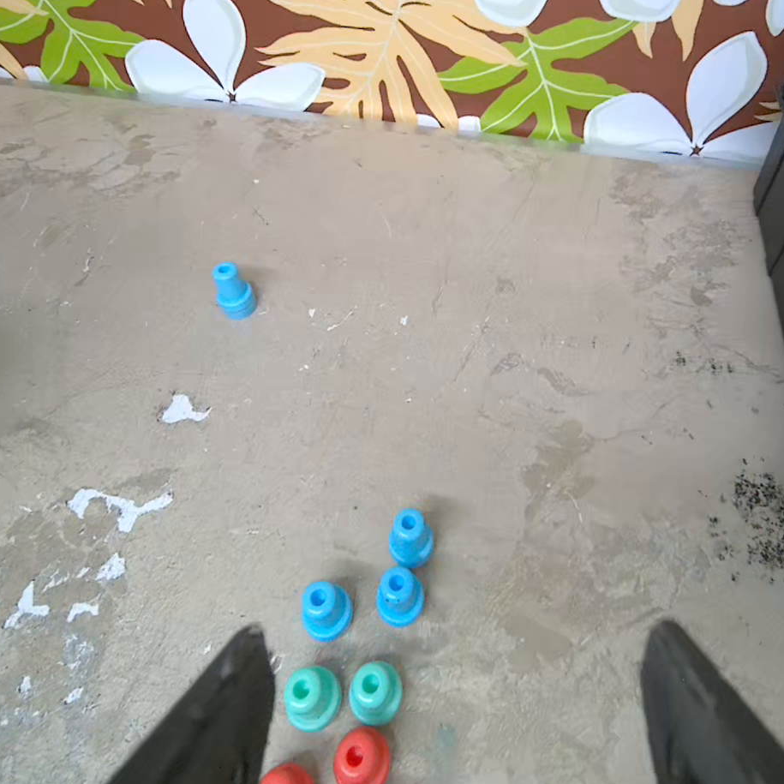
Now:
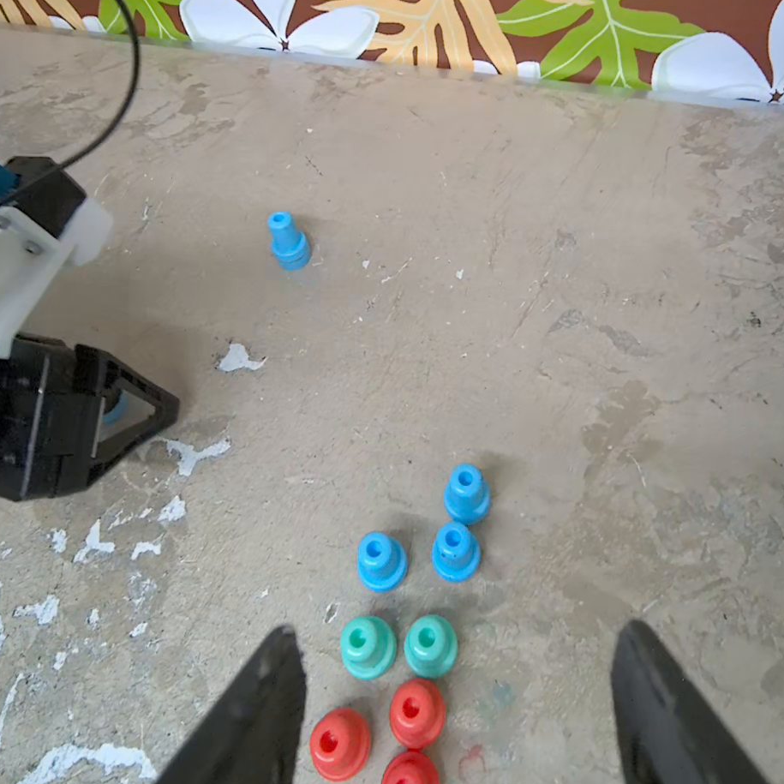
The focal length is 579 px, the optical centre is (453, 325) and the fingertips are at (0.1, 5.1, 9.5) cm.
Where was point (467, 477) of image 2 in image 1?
[410, 521]
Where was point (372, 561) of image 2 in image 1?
[316, 610]
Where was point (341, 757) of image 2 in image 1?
out of view
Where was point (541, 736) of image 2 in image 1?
[485, 776]
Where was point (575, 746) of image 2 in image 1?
out of view
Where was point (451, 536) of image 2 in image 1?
[395, 581]
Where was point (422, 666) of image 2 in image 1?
[367, 713]
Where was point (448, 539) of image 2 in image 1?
[392, 584]
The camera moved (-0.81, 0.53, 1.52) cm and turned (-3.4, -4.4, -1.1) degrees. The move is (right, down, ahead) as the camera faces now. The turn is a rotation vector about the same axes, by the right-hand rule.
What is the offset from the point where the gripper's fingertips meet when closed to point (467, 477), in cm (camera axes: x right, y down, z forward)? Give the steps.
In image 1: (410, 521)
Lens distortion: small
Corrected for the turn = (410, 521) rotated by (3.4, 4.4, 1.1) degrees = (452, 482)
Parallax in x = 452 - 467 = -15 px
Pixels from centre = 452 - 453 = -1 px
Depth = (focal length × move right - pixels from centre × move ahead) / parallax = (579 × (-0.81) - (-1) × 1.52) / (-15) = (-468.99 - (-1.52)) / (-15) = -467.47 / (-15) = 31.2 cm
Right of the camera ≈ 0.7 cm
Down from the camera ≈ 7.6 cm
Offset = (right, down, depth) - fingertips = (0.7, 7.6, 31.2) - (0.1, 5.1, 9.5) = (0.6, 2.5, 21.7) cm
Between the fingers? no
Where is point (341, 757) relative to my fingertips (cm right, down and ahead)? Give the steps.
In image 1: out of view, so can't triangulate
Depth ≈ 24.0 cm
Right of the camera ≈ -4.7 cm
Down from the camera ≈ 16.8 cm
Offset = (right, down, depth) - fingertips = (-4.7, 16.8, 24.0) - (0.1, 5.1, 9.5) = (-4.8, 11.7, 14.5) cm
Between the fingers? no
